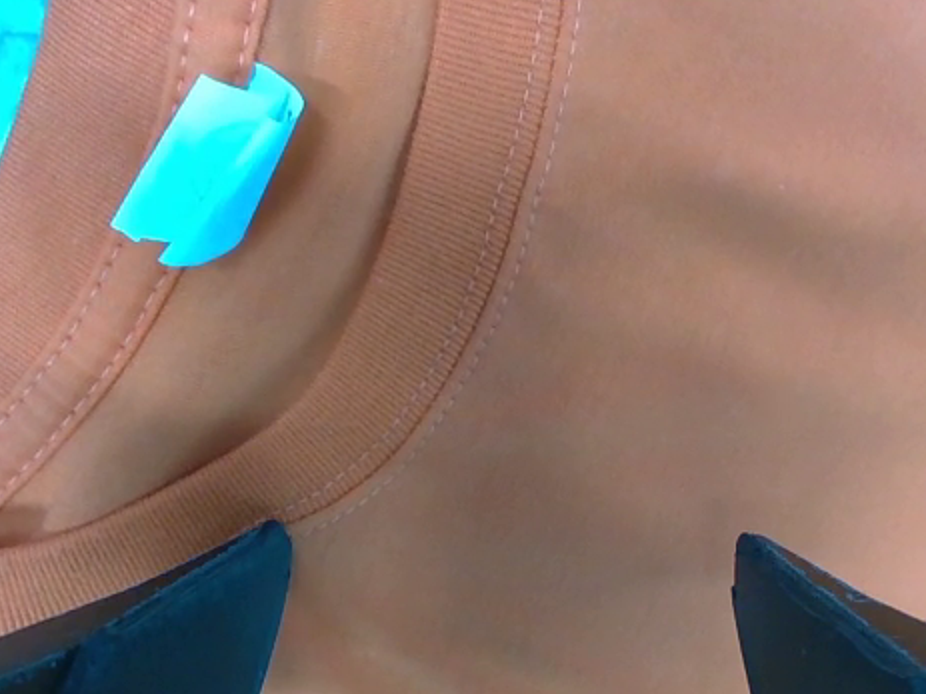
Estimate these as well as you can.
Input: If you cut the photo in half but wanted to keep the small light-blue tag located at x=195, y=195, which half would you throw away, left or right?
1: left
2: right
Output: 2
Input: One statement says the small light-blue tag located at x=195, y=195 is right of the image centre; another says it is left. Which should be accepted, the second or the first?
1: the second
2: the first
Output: 1
